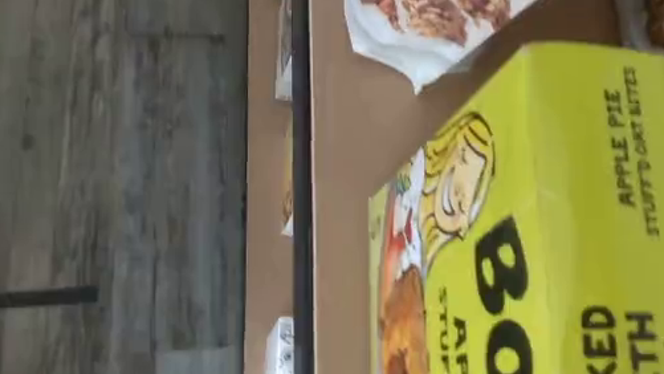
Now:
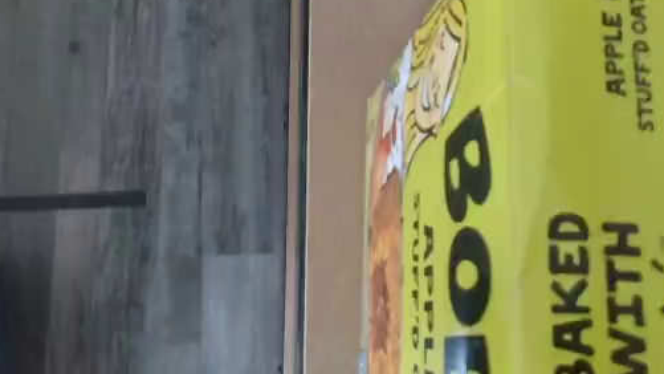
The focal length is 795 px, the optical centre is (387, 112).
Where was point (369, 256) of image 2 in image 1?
[381, 347]
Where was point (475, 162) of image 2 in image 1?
[510, 263]
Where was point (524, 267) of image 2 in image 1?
[564, 353]
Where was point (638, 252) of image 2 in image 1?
[654, 336]
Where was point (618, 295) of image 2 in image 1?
[641, 373]
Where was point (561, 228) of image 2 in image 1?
[592, 319]
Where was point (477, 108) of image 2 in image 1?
[510, 216]
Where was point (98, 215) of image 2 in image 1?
[49, 312]
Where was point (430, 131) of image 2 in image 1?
[455, 234]
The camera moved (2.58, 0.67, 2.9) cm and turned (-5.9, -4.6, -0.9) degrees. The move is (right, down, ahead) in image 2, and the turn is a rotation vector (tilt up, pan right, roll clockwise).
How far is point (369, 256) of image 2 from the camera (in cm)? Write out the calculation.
In image 1: (381, 347)
Lens distortion: small
Without the rotation = (381, 347) rotated by (5.9, 4.6, 0.9) degrees = (441, 261)
Shift in x = 441 - 369 = 72 px
Pixels from centre = 441 - 387 = 54 px
Depth = (focal length * move right - pixels from centre * move ahead) / shift = (795 * 2.58 - 54 * 2.9) / 72 = (2051.1 - 156.6) / 72 = 1894.5 / 72 = 26.3 cm
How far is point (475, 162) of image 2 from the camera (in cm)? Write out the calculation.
In image 1: (510, 263)
Lens distortion: small
Without the rotation = (510, 263) rotated by (5.9, 4.6, 0.9) degrees = (572, 184)
Shift in x = 572 - 475 = 97 px
Pixels from centre = 572 - 387 = 185 px
Depth = (focal length * move right - pixels from centre * move ahead) / shift = (795 * 2.58 - 185 * 2.9) / 97 = (2051.1 - 536.5) / 97 = 1514.6 / 97 = 15.6 cm
